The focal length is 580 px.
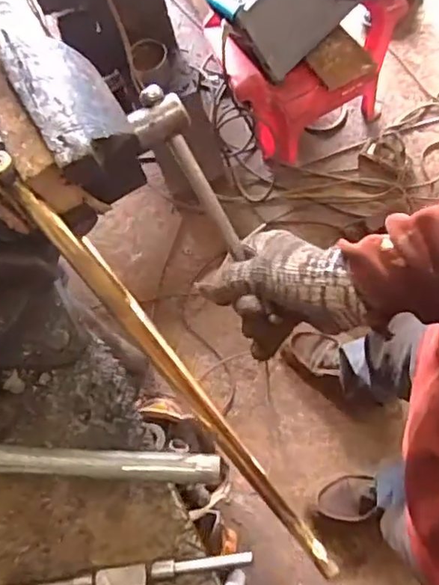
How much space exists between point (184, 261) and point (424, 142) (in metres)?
0.707

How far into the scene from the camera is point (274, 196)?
149.5 cm

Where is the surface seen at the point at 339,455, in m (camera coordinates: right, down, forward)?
(0.269, 0.360, 1.325)

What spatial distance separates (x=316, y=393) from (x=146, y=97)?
1005 millimetres

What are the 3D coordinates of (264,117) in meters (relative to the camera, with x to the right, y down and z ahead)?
(0.109, -0.424, 1.365)

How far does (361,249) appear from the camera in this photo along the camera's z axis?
1.485 feet

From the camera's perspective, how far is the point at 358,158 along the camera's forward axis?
1.486 metres

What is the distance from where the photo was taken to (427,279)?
436 mm

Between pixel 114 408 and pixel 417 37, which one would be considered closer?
pixel 114 408

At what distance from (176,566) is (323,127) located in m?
1.284

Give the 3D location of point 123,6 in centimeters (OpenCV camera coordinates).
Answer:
(-23.2, -69.2, 135.2)

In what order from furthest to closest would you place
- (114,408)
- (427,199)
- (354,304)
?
(427,199) → (114,408) → (354,304)

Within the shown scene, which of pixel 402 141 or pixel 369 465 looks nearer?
pixel 369 465

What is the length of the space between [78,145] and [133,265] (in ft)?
3.613

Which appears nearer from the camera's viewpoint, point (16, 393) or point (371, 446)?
point (16, 393)

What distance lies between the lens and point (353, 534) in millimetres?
1284

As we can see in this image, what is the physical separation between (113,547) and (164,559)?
46mm

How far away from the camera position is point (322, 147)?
1.524m

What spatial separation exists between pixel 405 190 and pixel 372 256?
42.80 inches

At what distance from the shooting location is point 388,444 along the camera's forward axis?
4.272 feet

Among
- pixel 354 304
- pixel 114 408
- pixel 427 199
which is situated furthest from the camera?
pixel 427 199

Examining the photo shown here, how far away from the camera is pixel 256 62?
1250 millimetres

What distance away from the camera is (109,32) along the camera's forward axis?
4.212ft
